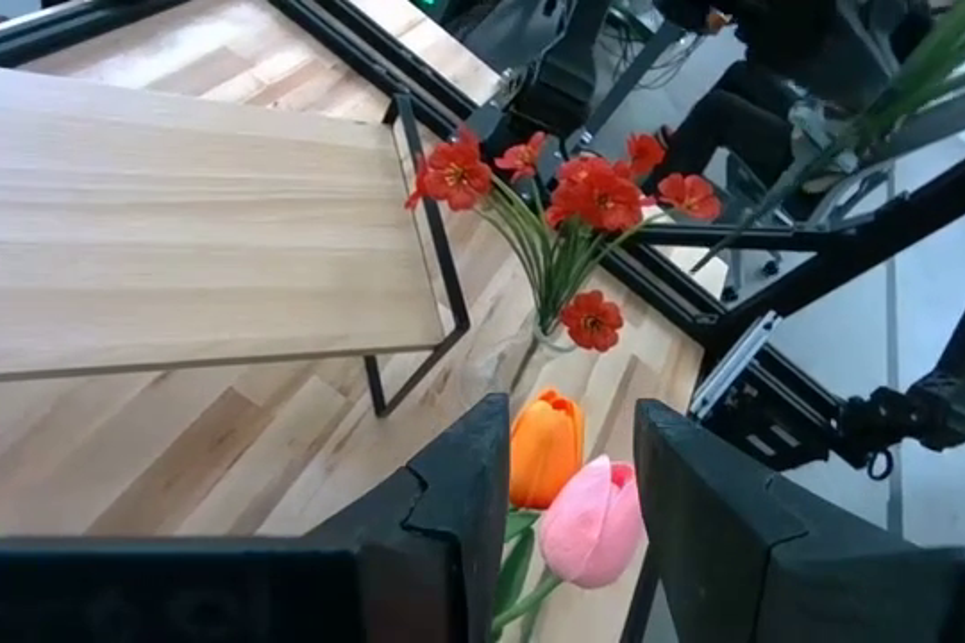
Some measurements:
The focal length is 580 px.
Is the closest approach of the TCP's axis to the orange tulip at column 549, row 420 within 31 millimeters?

no

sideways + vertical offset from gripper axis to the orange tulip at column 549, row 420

left: 2 millimeters, down: 52 millimeters

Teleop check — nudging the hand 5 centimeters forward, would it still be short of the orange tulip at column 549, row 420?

yes

